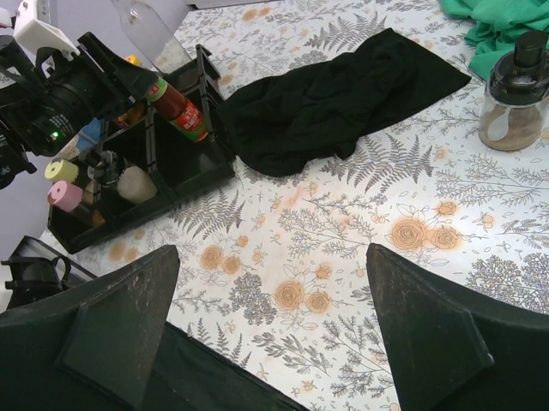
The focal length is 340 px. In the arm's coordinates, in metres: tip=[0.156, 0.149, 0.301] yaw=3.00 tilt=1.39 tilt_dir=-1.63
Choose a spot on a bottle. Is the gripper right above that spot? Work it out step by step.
Bottle: at (515, 109)
Spot straight below the gripper: (379, 337)
Offset right in the picture: about 0.182 m
Offset up in the picture: about 0.206 m
Picture right, in the arm's axes = (cos(yaw), sin(yaw)) = (cos(3.00), sin(3.00)) = (-0.990, 0.141)
Picture up, in the arm's axes = (-sin(yaw), cos(yaw)) = (-0.141, -0.990)
Move = offset right * picture right + offset up * picture up = 0.182 * (-0.990, 0.141) + 0.206 * (-0.141, -0.990) = (-0.209, -0.178) m
New position = tip + move = (0.156, 0.149) + (-0.209, -0.178) = (-0.053, -0.029) m
Length of the move = sqrt((-0.209)^2 + (-0.178)^2) = 0.275 m
Lined up (within 0.02 m)? 0.275 >= 0.02, so no
